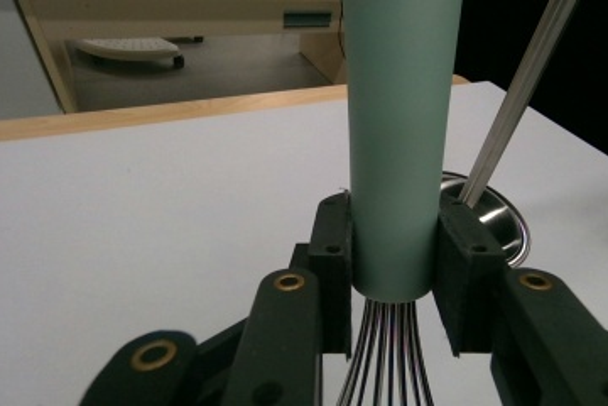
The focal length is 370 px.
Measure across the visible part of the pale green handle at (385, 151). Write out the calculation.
Actual size ~ 2.1 cm
Endpoints: (350, 151), (443, 151)
Size in the image = 443 - 350 = 93 px
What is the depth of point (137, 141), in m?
0.387
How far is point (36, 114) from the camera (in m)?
1.249
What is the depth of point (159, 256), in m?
0.289
